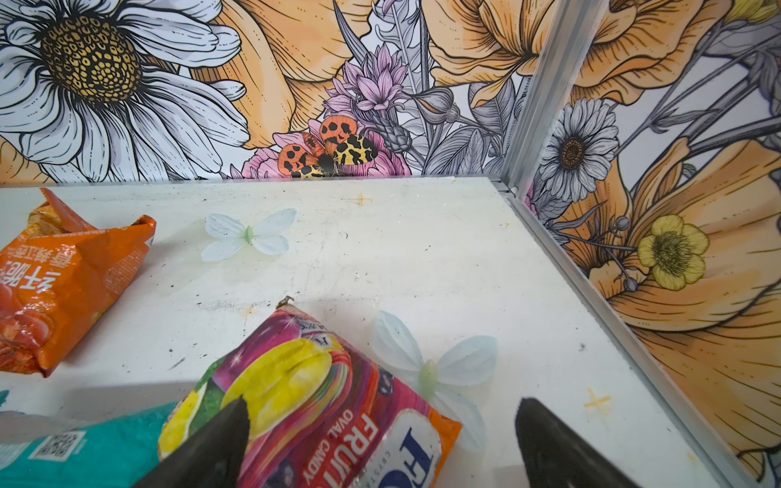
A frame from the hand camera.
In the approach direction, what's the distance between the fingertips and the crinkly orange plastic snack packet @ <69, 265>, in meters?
0.118 m

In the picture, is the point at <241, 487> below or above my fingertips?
below

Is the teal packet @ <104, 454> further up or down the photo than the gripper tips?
down

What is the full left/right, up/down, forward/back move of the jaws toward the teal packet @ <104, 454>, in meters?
0.124 m left, then 0.040 m down, then 0.012 m forward

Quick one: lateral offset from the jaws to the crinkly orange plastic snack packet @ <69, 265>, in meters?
0.228 m left

